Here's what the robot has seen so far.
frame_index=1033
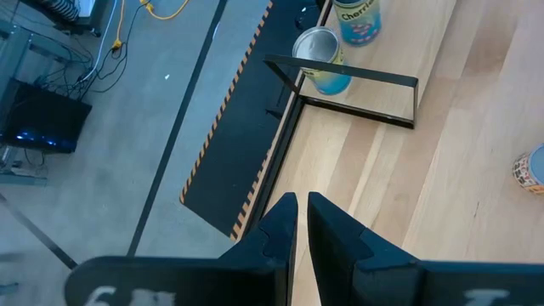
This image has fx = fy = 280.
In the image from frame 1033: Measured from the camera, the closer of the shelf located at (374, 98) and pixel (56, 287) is the shelf located at (374, 98).
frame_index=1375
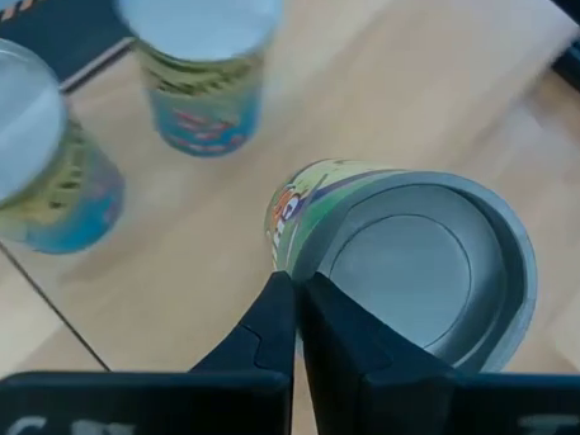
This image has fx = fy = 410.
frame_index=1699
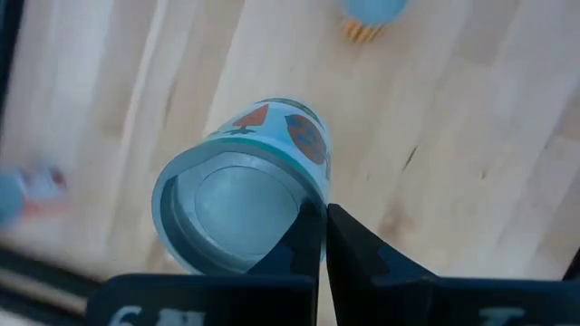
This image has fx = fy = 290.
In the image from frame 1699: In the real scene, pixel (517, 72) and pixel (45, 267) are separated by 2 feet, point to point.
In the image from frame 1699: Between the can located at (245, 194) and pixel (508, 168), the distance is 1 foot.
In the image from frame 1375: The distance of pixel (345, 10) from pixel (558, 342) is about 1 foot.
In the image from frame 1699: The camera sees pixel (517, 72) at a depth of 1 foot.
